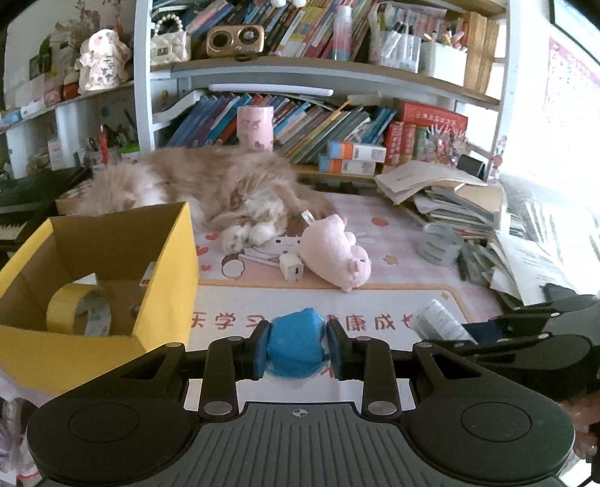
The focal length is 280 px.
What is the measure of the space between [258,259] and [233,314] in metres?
0.122

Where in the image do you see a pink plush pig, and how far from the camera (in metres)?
[333,253], 0.367 metres

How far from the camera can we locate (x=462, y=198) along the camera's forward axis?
0.502m

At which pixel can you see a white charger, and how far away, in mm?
[291, 268], 394 mm

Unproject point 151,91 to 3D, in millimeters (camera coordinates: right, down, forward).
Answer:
(-414, -462, 588)

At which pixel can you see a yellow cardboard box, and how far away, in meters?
(165, 274), 0.235 meters

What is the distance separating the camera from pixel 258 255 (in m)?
0.448

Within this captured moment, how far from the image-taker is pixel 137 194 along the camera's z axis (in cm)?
42.2

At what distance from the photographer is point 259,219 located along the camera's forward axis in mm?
483

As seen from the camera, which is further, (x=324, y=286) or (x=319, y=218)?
(x=319, y=218)

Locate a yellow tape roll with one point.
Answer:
(77,315)

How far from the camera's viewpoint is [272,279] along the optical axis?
15.82 inches

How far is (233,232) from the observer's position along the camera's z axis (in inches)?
17.71

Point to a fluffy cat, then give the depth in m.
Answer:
[210,187], 0.487 m

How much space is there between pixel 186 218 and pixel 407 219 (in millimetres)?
470

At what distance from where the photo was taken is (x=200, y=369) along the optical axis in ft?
0.291

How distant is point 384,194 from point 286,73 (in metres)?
0.438

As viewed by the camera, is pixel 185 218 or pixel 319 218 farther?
pixel 319 218

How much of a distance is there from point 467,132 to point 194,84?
3.107 ft

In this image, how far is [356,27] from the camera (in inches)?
20.27

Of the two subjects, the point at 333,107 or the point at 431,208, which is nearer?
the point at 431,208

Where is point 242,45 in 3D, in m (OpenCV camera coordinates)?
(-0.139, -0.500, 0.506)
